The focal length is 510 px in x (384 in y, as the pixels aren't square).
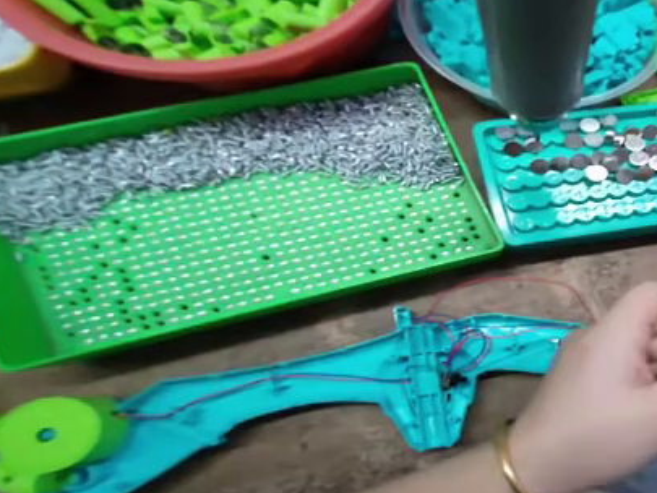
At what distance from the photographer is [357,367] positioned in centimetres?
30.8

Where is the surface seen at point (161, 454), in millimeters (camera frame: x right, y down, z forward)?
(-79, 143, 327)

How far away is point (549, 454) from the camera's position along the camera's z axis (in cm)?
17.0

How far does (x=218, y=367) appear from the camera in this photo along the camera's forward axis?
0.347 meters

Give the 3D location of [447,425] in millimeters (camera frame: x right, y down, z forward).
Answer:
(54, 126, 274)

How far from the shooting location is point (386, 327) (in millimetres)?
318

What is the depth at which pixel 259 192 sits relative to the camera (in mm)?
353

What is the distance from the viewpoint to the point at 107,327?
0.364 meters

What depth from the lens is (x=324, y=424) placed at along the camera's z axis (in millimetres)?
320

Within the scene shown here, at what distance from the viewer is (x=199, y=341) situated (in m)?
0.355

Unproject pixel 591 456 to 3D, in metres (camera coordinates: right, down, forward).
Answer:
(0.084, 0.100, 0.161)

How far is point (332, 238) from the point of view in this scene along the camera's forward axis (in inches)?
13.13

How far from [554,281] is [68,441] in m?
0.262
